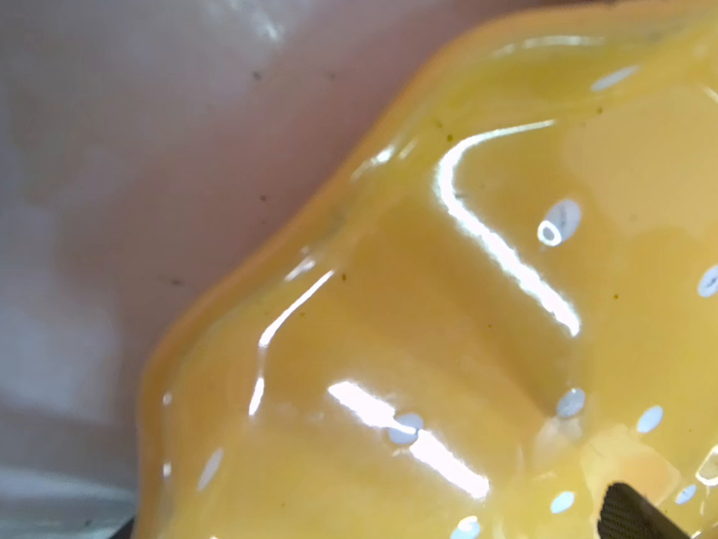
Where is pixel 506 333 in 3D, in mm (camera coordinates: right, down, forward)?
(31, 12, 85)

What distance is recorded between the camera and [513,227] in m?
0.075

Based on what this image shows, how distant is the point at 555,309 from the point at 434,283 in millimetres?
29

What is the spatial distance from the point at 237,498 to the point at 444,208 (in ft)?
0.217

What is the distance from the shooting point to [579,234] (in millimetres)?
79

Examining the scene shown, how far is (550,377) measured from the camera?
0.306 ft

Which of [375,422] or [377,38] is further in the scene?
[375,422]

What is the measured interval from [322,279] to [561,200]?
46mm

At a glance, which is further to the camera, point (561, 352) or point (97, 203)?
point (561, 352)

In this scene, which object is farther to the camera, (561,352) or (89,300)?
(561,352)

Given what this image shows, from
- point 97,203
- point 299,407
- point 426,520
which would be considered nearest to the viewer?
point 97,203

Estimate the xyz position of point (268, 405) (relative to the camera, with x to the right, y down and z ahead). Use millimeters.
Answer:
(-16, 23, 80)

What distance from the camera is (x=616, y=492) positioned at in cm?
8.6

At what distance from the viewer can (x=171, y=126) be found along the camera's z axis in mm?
60

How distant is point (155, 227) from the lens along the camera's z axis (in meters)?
0.066

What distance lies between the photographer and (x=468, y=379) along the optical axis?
0.288 ft

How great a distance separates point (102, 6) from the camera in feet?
0.166

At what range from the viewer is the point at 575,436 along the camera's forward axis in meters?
0.104

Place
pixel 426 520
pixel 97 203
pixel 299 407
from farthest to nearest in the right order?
pixel 426 520
pixel 299 407
pixel 97 203

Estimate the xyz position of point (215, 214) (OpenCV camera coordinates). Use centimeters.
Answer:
(-2.2, -0.8, 6.9)

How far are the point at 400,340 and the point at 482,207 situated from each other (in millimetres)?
28
